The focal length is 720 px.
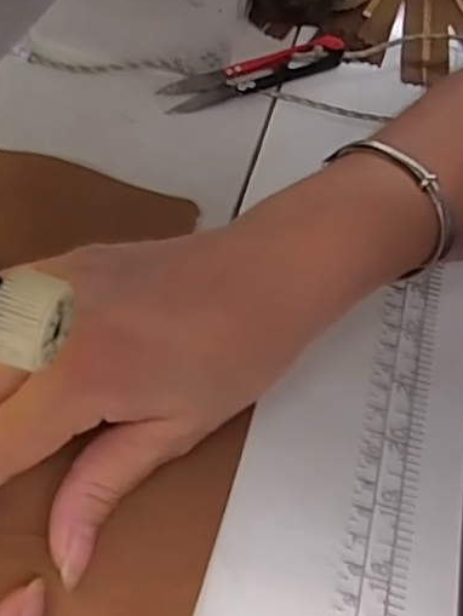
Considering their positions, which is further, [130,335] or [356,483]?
[356,483]

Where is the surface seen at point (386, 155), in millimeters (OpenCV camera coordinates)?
(60, -60, 278)

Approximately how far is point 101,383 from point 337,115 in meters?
0.22

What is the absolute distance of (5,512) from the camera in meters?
0.24

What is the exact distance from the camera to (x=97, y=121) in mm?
352

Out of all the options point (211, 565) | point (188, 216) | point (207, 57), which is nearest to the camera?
point (211, 565)

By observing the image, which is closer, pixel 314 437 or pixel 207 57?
pixel 314 437

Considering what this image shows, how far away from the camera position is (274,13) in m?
0.40

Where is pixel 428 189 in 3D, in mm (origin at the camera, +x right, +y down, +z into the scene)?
(74, -45, 272)

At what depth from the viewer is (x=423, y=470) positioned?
0.28 meters

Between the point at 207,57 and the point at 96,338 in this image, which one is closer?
the point at 96,338

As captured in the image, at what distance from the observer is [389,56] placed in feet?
1.31

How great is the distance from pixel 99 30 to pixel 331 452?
233 millimetres

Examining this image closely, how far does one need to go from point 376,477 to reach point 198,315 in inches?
3.94

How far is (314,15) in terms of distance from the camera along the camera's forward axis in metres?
0.40

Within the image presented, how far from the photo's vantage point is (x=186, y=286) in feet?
0.74

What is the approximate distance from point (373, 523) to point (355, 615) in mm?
31

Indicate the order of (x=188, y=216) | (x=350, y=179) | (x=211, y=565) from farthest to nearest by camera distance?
(x=188, y=216), (x=350, y=179), (x=211, y=565)

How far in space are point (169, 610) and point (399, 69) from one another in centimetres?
30.5

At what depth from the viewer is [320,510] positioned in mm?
262

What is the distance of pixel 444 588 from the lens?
0.25 meters

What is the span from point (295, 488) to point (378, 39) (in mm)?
266

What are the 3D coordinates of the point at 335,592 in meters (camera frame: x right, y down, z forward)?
(0.034, 0.094, 0.248)
